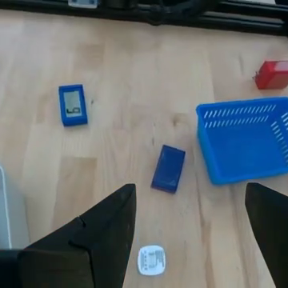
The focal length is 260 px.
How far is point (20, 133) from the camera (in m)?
0.361
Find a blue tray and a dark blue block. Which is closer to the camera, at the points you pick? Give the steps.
Blue tray: pixel (256, 142), depth: about 40.9 cm
Dark blue block: pixel (168, 168), depth: about 35.3 cm
Depths: 35.3 < 40.9
Closer: dark blue block
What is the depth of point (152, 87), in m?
0.431
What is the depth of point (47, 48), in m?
0.434
